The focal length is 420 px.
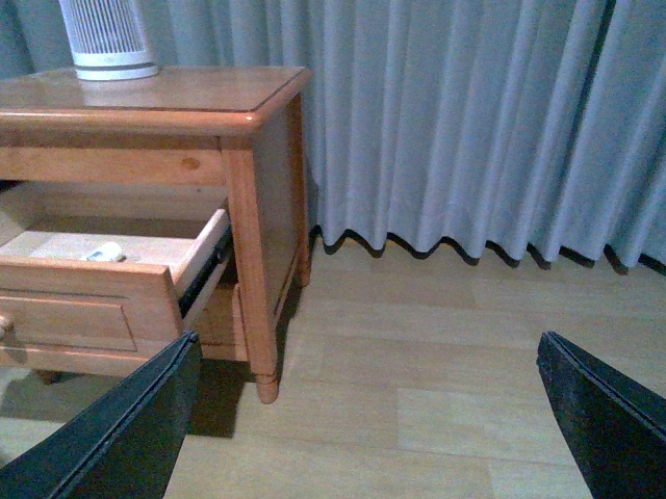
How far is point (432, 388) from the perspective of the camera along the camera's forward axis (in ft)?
2.47

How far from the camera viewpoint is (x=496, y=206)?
1045 mm

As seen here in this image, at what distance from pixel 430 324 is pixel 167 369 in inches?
33.89

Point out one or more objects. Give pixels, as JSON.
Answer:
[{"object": "nightstand", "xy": [168, 99]}]

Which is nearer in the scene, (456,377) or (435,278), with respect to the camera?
(456,377)

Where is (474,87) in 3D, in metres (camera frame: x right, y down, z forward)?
(0.307, -0.364, 0.899)

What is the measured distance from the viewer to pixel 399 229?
3.641ft

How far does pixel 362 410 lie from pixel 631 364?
21.18 inches

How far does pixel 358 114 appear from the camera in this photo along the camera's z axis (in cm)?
94.6

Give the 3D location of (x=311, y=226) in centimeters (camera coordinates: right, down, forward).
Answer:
(-5.8, -7.7, 112.2)

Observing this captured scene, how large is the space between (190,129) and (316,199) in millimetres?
641

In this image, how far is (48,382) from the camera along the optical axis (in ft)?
2.47

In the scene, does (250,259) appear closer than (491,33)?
Yes

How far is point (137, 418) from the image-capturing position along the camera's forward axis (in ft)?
0.24

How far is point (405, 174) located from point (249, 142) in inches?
25.44

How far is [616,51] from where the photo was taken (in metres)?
0.81

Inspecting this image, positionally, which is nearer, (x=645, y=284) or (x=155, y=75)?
(x=155, y=75)

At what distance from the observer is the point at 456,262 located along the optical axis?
110.0 centimetres
